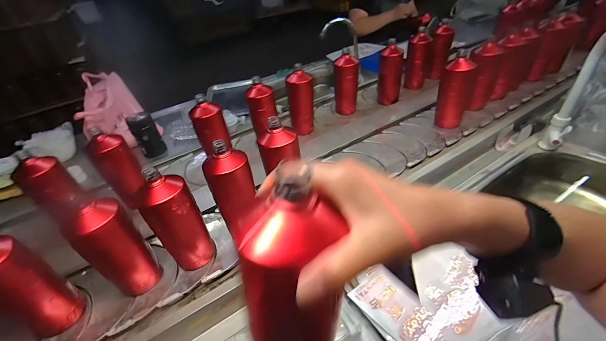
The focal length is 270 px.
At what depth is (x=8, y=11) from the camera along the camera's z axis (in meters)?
1.327

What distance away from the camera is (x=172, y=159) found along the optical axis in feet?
2.638

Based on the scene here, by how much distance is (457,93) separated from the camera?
725mm

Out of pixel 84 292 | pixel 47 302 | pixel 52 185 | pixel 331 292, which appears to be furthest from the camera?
pixel 52 185

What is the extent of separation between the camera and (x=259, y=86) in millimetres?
735

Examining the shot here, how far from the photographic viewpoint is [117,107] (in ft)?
3.022

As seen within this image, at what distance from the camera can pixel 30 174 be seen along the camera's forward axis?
53.9 cm

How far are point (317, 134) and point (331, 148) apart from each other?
0.374ft

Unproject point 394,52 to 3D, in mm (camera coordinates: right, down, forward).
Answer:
(291, -376, 861)

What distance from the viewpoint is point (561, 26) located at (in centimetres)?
83.8

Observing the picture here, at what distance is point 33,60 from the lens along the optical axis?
4.714 ft

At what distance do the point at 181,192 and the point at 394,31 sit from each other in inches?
61.76

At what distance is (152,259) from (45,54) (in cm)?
165.0

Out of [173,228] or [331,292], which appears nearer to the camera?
[331,292]

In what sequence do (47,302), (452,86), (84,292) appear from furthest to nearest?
1. (452,86)
2. (84,292)
3. (47,302)

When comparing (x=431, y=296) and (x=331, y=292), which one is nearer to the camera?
(x=331, y=292)

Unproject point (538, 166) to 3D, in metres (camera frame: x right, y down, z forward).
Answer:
(0.644, -0.012, 0.735)

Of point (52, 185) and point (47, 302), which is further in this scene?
point (52, 185)

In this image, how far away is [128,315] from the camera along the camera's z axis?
1.485 ft

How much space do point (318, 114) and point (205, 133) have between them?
1.385 feet

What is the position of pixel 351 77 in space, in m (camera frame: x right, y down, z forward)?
(0.152, -0.293, 0.846)

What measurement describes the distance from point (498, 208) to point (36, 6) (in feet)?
7.150

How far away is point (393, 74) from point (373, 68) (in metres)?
0.271
